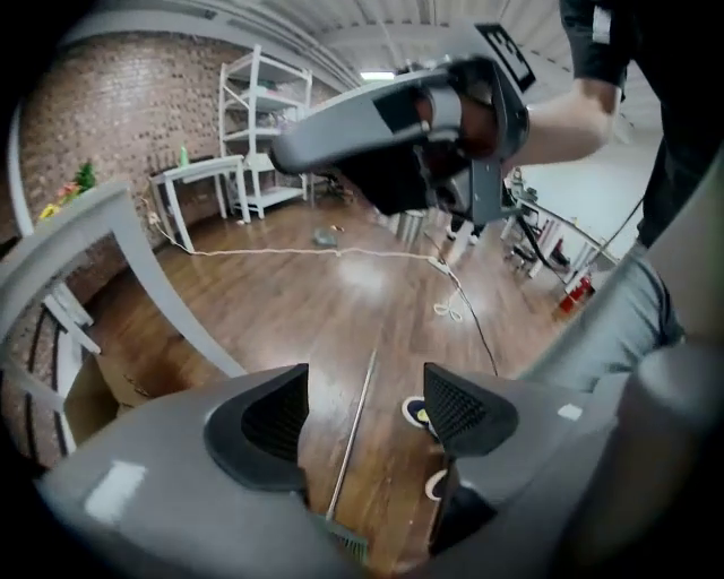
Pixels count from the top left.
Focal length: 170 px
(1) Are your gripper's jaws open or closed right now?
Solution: Open
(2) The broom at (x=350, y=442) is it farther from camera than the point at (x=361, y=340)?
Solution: No
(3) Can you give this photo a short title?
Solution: Gripper view of a brick-walled workshop
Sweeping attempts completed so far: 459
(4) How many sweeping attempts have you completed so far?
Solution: I have completed 459 sweeping attempts so far.
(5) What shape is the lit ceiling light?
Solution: Rectangular
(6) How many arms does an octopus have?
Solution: An octopus has eight arms.
